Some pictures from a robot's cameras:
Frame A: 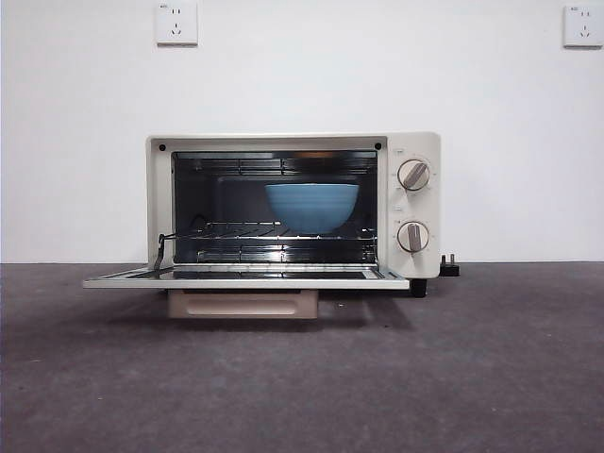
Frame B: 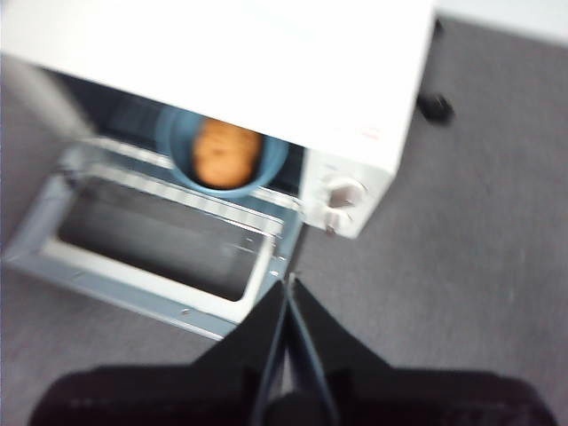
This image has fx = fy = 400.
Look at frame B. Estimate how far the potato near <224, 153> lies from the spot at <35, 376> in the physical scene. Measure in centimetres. 31.6 cm.
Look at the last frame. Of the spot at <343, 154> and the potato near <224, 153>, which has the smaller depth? The spot at <343, 154>.
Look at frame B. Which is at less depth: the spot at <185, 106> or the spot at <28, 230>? The spot at <185, 106>.
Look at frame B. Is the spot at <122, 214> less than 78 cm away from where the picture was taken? Yes.
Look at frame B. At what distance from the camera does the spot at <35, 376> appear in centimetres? 42.8 cm.
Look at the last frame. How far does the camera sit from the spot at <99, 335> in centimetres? 44.8 cm.
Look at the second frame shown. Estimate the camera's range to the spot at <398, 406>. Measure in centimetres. 5.3 cm.
